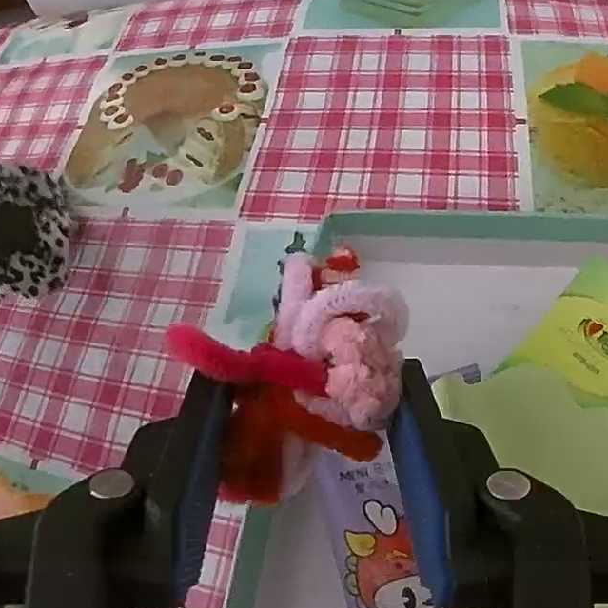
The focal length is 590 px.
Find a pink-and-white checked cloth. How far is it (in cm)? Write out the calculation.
Location: (399, 122)
Opposite edges: (261, 128), (515, 126)
Size in pixels = √((515 − 261)² + (128 − 126)²) = 254 px
True size ≈ 12.4 cm
Depth = focal length × true size / size in pixels = 590 × 12.4 / 254 = 28.8 cm
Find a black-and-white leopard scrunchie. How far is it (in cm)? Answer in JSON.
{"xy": [40, 272], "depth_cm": 24.9}
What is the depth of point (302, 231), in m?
0.25
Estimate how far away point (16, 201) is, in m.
0.26
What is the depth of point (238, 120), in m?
0.30
